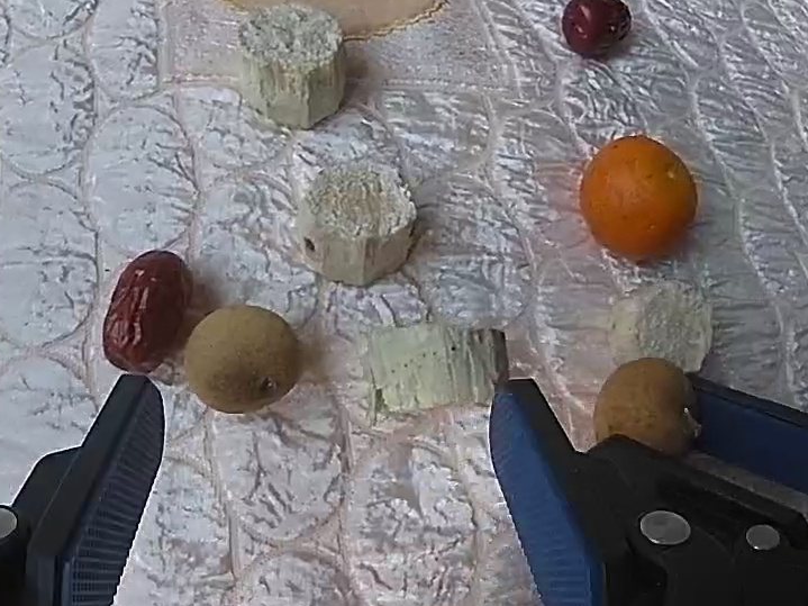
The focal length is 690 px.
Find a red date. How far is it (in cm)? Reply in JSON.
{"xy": [148, 303], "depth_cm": 14.7}
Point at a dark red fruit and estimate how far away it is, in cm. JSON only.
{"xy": [598, 19], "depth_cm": 20.6}
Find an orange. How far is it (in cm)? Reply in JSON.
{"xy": [635, 197], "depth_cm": 17.0}
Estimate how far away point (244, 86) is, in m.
0.19
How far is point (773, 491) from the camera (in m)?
0.16
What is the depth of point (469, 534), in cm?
15.0
